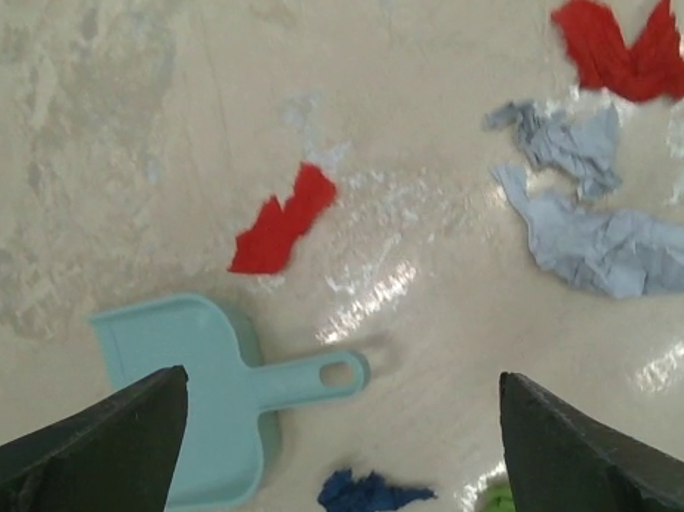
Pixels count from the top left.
To get to the spot where the dark blue scrap at <351, 502> is, the teal dustpan at <200, 333> should go, by the camera's axes, 10.2 cm to the right, 10.2 cm down and 3.0 cm back.
to line up with the gripper, the red scrap at <647, 70> should go in the frame to the left.
In image terms, the vertical direction the dark blue scrap at <351, 502> must move to reach the red scrap at <647, 70> is up.
